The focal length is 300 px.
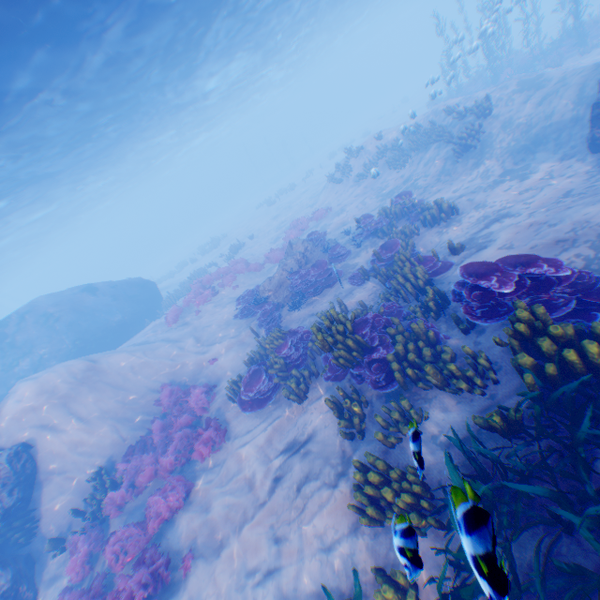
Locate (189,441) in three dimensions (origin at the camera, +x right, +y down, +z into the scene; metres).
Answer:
(-3.62, 4.63, 9.85)

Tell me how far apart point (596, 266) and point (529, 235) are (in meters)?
2.40

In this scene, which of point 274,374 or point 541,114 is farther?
point 541,114

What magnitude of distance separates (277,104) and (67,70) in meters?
78.0

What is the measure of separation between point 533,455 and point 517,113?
1528cm

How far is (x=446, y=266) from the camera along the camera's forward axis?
880 centimetres

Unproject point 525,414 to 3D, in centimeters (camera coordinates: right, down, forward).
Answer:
(335, 171, 446)

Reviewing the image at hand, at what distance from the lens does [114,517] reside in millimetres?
9242

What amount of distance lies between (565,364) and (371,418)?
3704 millimetres

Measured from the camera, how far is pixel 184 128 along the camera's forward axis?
119 feet

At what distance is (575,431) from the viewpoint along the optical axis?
3609mm

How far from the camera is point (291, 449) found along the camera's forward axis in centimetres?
753

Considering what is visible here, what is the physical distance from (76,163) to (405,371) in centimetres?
2896

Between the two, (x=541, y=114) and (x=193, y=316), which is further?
(x=193, y=316)

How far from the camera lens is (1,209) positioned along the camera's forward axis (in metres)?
22.2

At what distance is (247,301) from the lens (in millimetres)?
14180

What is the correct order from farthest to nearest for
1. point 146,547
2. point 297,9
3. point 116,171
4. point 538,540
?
1. point 116,171
2. point 297,9
3. point 146,547
4. point 538,540

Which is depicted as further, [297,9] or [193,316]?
[297,9]

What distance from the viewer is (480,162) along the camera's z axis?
13844 millimetres

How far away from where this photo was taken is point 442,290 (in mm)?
8023

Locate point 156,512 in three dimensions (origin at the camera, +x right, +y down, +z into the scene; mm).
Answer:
(-3867, 5707, 8062)

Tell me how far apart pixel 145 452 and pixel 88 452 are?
1960 mm

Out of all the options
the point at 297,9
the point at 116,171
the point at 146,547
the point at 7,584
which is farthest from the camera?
the point at 116,171
